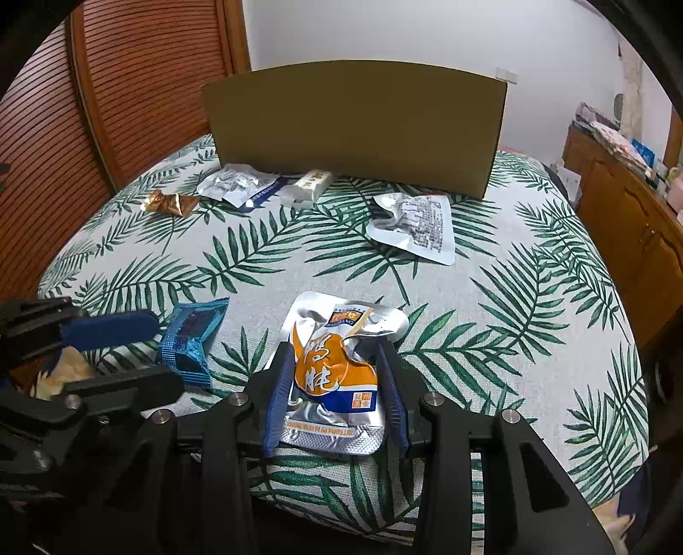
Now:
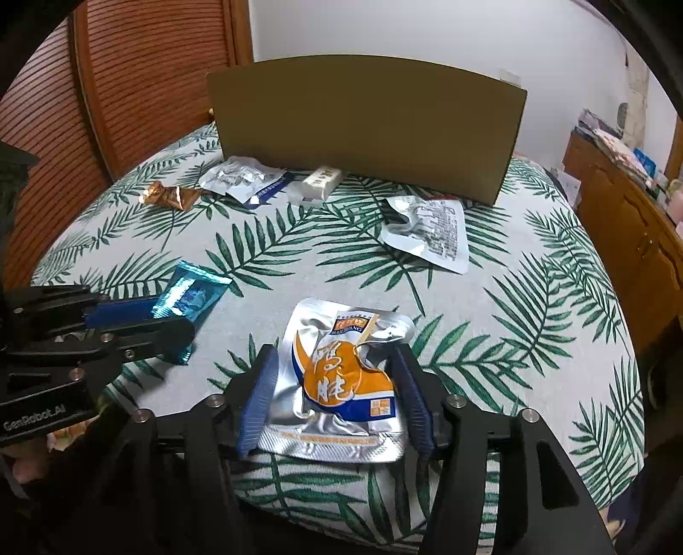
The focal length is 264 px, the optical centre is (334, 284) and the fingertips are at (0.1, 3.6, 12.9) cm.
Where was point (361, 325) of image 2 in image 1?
[354, 319]
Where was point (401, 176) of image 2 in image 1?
[390, 175]
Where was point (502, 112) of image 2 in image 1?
[485, 107]
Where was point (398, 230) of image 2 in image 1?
[383, 225]
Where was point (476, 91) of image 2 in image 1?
[458, 88]
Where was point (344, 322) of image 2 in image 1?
[339, 315]
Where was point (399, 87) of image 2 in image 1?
[384, 89]
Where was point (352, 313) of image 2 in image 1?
[348, 306]
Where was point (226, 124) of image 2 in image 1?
[222, 133]
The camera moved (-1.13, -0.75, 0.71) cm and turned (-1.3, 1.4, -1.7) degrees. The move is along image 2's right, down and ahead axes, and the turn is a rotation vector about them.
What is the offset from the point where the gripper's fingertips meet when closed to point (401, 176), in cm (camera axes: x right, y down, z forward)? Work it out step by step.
Same point in image 1: (390, 175)
Lens distortion: too large to triangulate
Depth by eye ~ 22.2 cm
Right of the camera ~ 6.2 cm
Down from the camera ~ -9.9 cm
From the fingertips = (right, down, depth) - fingertips = (6.2, -9.9, 22.2) - (0.1, 3.6, 12.9) = (6.1, -13.5, 9.3) cm
Would the fingertips close on that exact spot? no
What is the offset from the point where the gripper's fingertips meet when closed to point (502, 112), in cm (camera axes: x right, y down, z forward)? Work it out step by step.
Same point in image 1: (485, 107)
Lens distortion: too large to triangulate
Depth by eye ~ 14.2 cm
Right of the camera ~ 13.2 cm
Down from the camera ~ -13.5 cm
From the fingertips = (right, down, depth) - fingertips = (13.2, -13.5, 14.2) - (0.1, 3.6, 12.9) = (13.1, -17.1, 1.3) cm
Would the fingertips close on that exact spot? no
